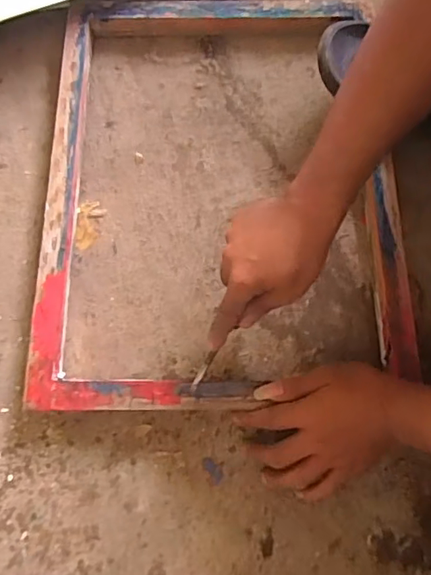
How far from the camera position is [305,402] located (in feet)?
1.662

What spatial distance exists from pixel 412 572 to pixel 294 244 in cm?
34.9

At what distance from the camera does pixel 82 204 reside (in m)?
0.600

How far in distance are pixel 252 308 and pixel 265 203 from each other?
100 mm

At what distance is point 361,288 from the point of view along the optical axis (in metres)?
0.588

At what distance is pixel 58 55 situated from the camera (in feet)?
2.018

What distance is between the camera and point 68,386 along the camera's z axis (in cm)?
52.4

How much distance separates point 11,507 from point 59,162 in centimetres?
36.0

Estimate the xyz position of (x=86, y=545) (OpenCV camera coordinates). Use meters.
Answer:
(-0.128, 0.245, 0.539)

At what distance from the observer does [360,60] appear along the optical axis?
376 mm

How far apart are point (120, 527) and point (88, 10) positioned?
0.590 meters

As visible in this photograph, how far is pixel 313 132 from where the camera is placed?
617mm

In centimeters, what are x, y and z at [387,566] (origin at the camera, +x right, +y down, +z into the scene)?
(16.5, 26.2, 55.1)

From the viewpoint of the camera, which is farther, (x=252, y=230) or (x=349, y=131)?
(x=252, y=230)

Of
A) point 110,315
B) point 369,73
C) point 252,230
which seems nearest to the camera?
point 369,73

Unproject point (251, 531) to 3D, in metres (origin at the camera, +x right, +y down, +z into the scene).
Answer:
(0.034, 0.232, 0.546)

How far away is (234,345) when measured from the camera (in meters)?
0.579

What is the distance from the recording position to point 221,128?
0.617 m

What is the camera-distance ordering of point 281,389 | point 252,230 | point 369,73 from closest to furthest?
point 369,73
point 252,230
point 281,389

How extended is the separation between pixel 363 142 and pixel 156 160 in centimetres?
29.4

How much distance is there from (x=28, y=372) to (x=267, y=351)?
25.1 cm
